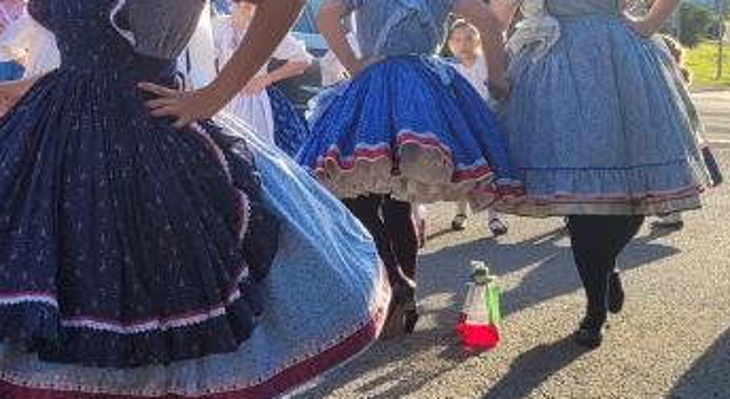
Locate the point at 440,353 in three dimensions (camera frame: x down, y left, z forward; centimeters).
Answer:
(58, -28, 585)

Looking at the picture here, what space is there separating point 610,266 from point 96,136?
3.36m

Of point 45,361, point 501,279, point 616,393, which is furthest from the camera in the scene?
point 501,279

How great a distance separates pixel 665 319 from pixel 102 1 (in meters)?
3.95

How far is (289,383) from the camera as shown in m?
3.14

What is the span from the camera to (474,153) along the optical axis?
593 centimetres

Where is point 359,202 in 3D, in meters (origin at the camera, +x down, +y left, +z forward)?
(0.01, 0.02, 6.15)

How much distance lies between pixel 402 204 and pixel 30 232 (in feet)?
11.2

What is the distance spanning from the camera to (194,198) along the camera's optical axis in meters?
3.12

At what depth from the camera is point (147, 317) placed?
3.02m

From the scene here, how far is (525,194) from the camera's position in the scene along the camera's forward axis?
5981 millimetres

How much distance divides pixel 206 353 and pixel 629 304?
13.5 feet

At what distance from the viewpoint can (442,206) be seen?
435 inches

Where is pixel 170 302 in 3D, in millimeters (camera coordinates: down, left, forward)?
(209, 392, 3044)

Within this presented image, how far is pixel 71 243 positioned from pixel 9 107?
20.6 inches

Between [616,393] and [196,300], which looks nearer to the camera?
[196,300]

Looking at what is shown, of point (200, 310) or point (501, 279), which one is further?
point (501, 279)

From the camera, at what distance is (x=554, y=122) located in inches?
234

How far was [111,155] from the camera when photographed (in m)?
3.09

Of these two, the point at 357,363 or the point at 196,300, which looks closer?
the point at 196,300

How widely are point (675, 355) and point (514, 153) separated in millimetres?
966

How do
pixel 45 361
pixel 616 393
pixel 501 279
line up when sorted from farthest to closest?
pixel 501 279 > pixel 616 393 > pixel 45 361

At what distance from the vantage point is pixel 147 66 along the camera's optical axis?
323 cm
